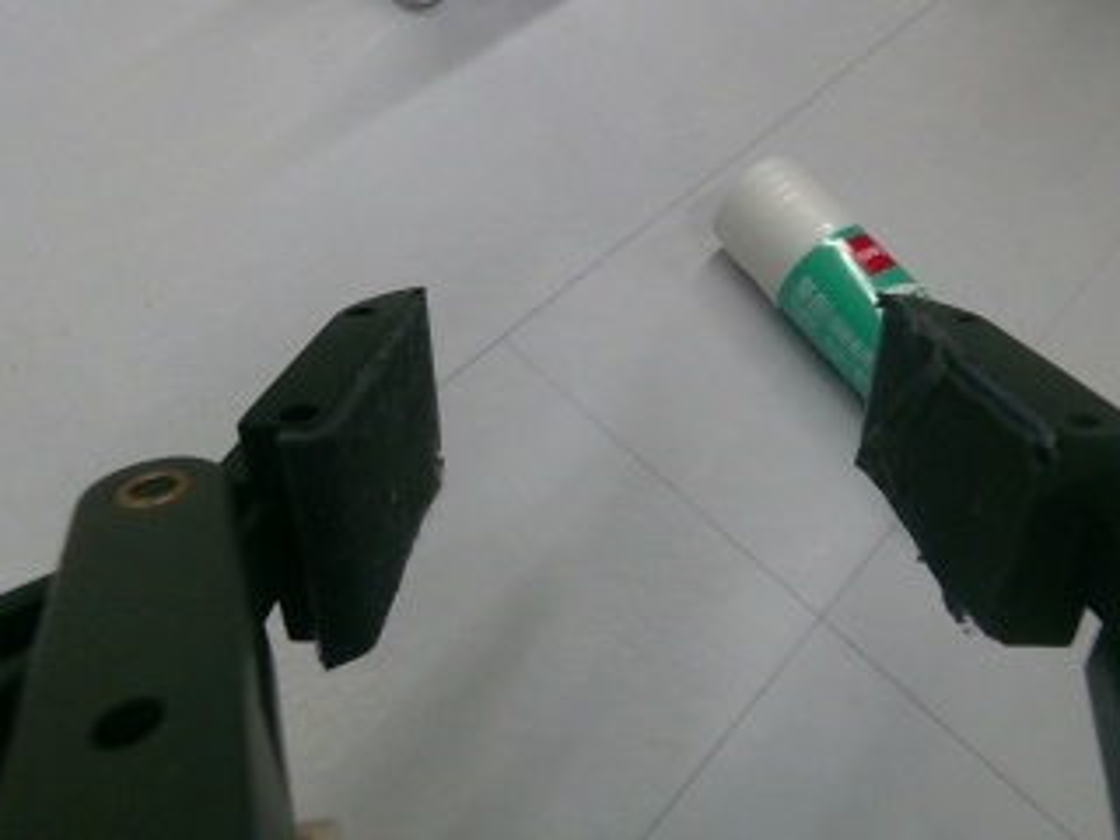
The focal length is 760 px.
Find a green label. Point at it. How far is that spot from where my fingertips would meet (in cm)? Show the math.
Where the fingertips would meet: pixel (635, 386), depth ≈ 10.8 cm
Green label: pixel (845, 271), depth ≈ 16.1 cm
Forward = object depth − fingertip depth = 16.1 − 10.8 = 5.3 cm
Right of the fingertips ≈ 4.7 cm
Down from the fingertips ≈ -2.7 cm
Distance = √(forward² + right² + down²) = √(5.3² + 4.7² + (-2.7)²) = 7.6 cm
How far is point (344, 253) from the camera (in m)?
0.186
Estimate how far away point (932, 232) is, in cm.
20.0
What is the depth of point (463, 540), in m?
0.153
